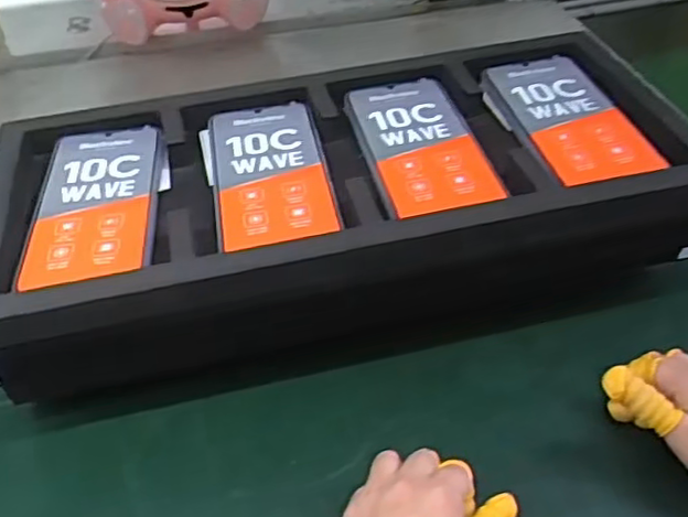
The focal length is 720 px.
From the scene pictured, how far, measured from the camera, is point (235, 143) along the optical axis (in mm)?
530

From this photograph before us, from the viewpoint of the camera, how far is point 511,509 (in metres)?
0.402

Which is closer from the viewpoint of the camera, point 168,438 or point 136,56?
point 168,438

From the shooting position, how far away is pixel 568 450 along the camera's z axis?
45.5 cm

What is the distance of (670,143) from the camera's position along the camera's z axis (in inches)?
18.65

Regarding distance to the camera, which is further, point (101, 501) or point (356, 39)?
point (356, 39)

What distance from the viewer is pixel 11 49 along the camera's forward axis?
0.901 metres

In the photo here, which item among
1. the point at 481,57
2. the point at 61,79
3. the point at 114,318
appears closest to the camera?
the point at 114,318

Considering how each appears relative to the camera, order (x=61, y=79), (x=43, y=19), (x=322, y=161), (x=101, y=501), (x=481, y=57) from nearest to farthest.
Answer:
(x=101, y=501)
(x=322, y=161)
(x=481, y=57)
(x=61, y=79)
(x=43, y=19)

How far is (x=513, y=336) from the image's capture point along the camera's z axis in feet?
1.670

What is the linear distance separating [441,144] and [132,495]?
1.019 feet

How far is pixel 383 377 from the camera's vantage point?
1.661 ft

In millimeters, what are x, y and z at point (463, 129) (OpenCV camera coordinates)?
(87, -94, 526)

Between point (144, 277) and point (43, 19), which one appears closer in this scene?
point (144, 277)

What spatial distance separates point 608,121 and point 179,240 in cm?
31.8

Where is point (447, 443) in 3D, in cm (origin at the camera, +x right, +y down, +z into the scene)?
(6.7, 12.0, 47.0)

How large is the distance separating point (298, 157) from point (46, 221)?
17.4 centimetres

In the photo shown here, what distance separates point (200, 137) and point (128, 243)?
13.5 centimetres

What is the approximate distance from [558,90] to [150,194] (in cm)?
31.6

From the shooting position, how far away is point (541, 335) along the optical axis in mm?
503

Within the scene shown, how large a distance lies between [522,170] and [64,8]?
2.406ft

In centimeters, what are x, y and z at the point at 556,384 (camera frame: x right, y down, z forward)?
(14.2, 8.4, 48.3)

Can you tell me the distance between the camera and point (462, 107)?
0.555 metres
